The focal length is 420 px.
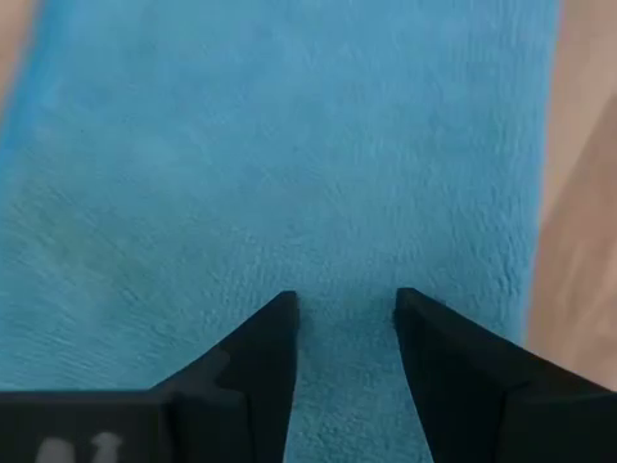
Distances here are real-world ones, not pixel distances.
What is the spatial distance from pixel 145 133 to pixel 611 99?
0.458 ft

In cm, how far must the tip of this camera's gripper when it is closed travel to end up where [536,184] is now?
6.8

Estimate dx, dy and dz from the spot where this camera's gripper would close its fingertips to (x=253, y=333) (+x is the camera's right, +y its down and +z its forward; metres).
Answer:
(-0.020, -0.001, -0.031)

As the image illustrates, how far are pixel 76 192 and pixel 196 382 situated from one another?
0.281 ft

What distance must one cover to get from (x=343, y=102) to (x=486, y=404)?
9.4 centimetres

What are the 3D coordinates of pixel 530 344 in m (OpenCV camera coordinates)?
(0.061, 0.031, 0.114)

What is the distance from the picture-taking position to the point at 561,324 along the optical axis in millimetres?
115

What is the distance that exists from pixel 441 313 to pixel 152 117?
9.7 centimetres

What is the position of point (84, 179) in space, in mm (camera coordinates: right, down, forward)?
(-65, -15, 120)

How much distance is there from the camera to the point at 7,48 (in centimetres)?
12.0

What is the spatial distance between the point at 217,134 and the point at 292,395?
0.08 m

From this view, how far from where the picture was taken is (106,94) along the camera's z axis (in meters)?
0.12

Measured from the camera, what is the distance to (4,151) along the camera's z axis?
0.12 m

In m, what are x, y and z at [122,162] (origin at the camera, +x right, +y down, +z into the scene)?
(-0.055, -0.020, 0.122)

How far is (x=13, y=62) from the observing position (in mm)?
120

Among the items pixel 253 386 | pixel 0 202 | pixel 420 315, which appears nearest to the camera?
pixel 253 386

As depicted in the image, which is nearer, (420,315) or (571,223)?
(420,315)

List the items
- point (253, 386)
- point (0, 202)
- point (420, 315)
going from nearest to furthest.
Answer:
1. point (253, 386)
2. point (420, 315)
3. point (0, 202)

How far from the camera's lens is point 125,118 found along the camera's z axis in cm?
12.2

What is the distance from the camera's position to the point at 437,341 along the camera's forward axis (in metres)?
0.08

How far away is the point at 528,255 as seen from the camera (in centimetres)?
11.9

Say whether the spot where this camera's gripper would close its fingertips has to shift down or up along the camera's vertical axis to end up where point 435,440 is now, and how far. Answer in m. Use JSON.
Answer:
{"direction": "down", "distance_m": 0.021}

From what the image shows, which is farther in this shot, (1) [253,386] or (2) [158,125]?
(2) [158,125]

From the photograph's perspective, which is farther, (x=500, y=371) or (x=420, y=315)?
(x=420, y=315)

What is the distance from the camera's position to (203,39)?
0.412 ft

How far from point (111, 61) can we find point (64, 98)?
17 millimetres

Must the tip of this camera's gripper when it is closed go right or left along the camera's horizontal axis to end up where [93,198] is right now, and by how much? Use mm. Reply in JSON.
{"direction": "left", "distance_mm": 72}
